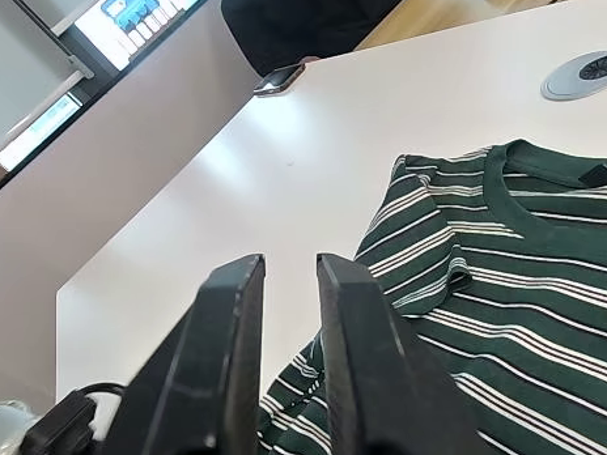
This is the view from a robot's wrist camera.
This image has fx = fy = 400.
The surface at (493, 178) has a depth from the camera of 29.8 cm.
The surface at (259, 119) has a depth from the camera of 77.3 cm.
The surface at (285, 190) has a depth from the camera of 50.5 cm.
